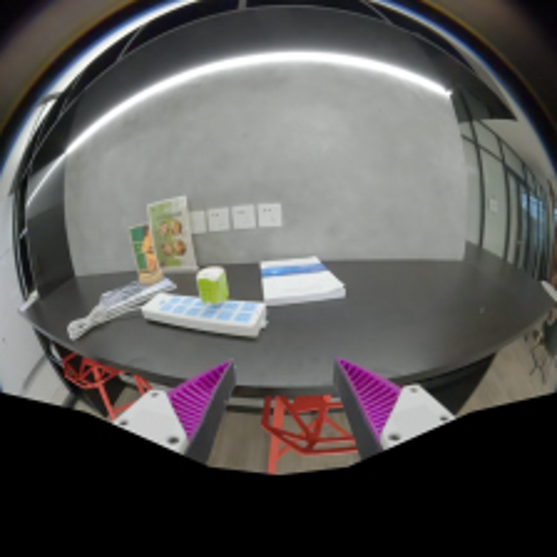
Q: What's the distance to the small green-and-white block from the camera position (centimeters)? Leave out the unit.
A: 45.6
Q: camera to the green-printed box at (x=167, y=239) distance pls
Answer in centimeters. Leave out the unit.
A: 81.5
Q: Of the dark table at (x=374, y=312) and the spot at (x=297, y=105), is the latter farther from the camera? Yes or no?
A: yes
Q: In three-dimensional space, how far apart are the spot at (x=197, y=237) and the spot at (x=319, y=269) (centimeters)? Leave out the unit.
A: 51.4
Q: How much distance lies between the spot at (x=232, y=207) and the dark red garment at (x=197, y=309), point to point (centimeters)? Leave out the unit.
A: not in view
Q: Please report the distance between the lens and the spot at (x=414, y=418). Answer in centimeters. Leave out the unit.
A: 6.3
